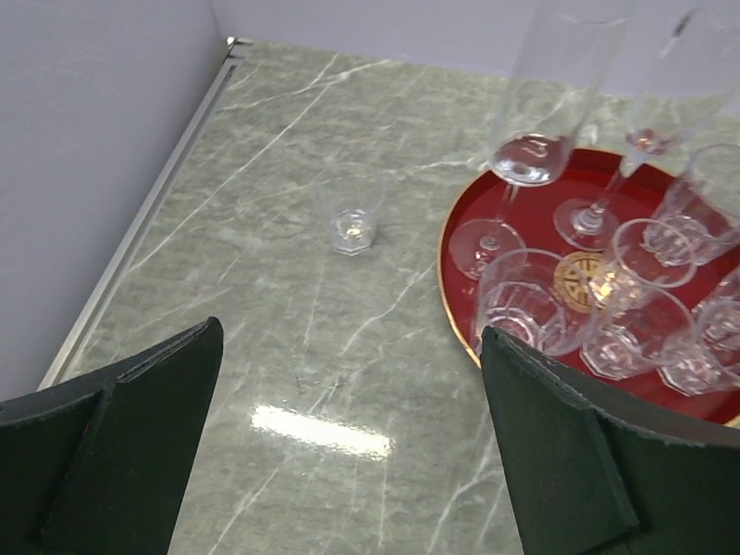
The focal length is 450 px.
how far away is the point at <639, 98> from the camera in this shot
0.331 meters
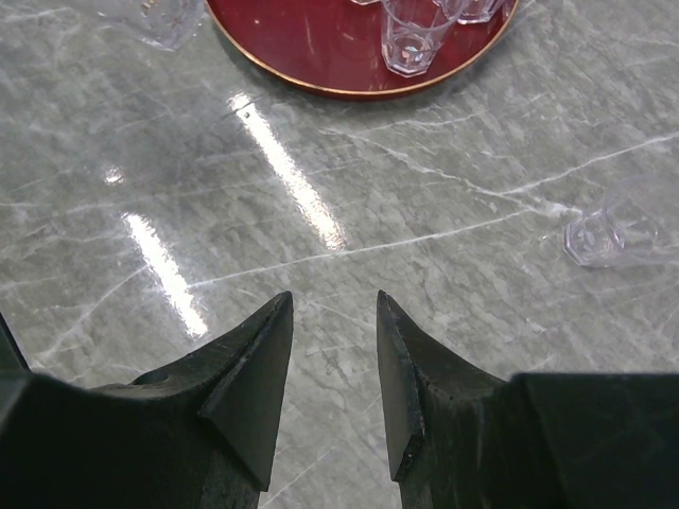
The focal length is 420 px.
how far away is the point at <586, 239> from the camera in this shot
0.352 meters
